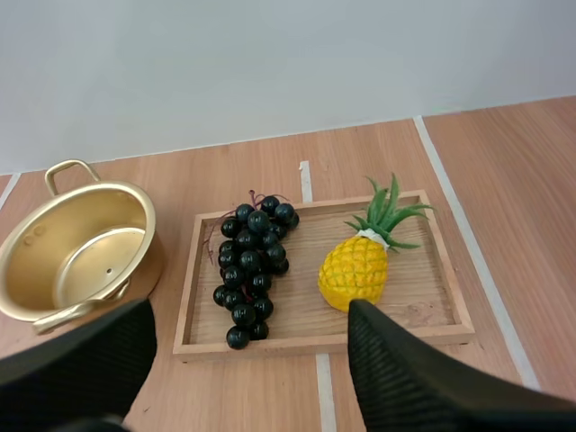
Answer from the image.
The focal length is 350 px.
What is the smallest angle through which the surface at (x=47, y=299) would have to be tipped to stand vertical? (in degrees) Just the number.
15

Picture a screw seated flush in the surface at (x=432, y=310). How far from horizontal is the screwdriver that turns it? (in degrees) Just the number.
90

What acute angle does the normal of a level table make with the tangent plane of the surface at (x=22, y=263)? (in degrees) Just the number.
7

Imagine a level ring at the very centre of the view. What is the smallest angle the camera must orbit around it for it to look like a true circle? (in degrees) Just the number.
38

